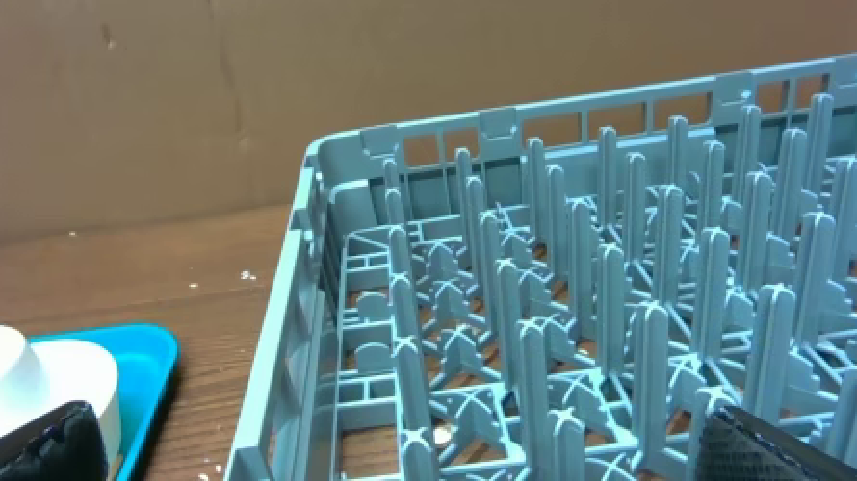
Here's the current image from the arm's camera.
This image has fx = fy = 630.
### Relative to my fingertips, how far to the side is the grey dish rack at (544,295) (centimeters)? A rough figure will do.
9 to the right

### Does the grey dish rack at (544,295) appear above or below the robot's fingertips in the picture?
above

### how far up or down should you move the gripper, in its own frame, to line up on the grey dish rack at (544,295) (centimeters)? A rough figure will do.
14 down

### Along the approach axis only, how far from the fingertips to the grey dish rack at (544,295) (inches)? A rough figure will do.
10

